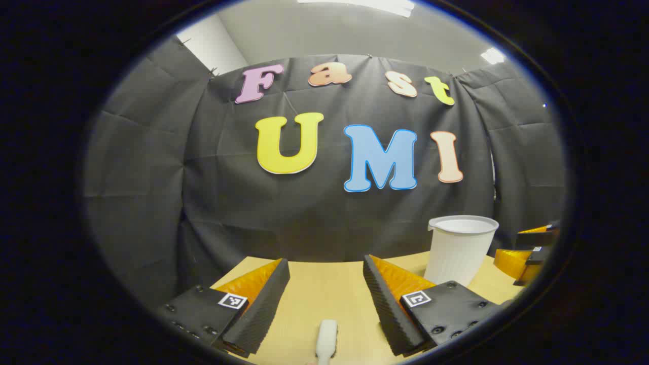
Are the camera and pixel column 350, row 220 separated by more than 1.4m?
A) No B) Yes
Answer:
A) No
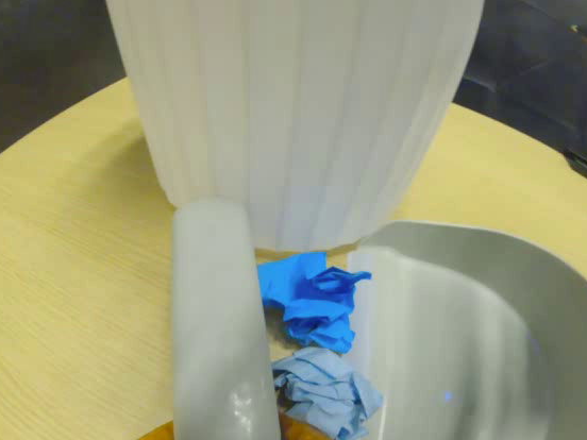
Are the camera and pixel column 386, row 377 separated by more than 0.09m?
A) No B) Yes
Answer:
B) Yes
